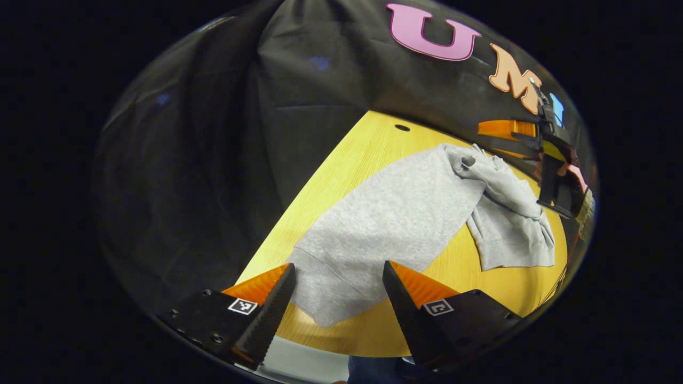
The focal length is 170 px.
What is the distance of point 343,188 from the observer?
30.1 cm

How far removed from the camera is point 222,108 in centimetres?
31.9

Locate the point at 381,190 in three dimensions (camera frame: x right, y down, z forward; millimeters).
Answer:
(70, -9, 290)

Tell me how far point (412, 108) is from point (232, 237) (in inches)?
35.78

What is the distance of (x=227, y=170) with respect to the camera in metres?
0.46

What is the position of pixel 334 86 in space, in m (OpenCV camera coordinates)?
(-0.023, -0.438, 0.486)

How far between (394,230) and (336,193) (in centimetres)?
12.0

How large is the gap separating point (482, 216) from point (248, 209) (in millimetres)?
775

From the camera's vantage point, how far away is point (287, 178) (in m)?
0.76

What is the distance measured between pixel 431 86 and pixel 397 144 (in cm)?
30.9

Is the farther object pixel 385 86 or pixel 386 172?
pixel 385 86

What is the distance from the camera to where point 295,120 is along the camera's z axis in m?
0.56

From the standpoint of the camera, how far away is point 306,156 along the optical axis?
689 millimetres

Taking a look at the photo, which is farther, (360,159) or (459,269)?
(360,159)

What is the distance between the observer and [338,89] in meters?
0.50

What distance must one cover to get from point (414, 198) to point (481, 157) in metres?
0.45

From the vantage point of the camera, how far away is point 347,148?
40.0 cm

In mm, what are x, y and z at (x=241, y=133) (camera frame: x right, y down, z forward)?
(-319, -226, 448)

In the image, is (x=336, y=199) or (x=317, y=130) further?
(x=317, y=130)

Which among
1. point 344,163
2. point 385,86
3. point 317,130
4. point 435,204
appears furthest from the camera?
point 317,130

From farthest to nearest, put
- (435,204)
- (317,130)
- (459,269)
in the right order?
(317,130), (435,204), (459,269)

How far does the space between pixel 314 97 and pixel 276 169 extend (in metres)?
0.39

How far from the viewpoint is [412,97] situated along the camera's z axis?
1.583ft
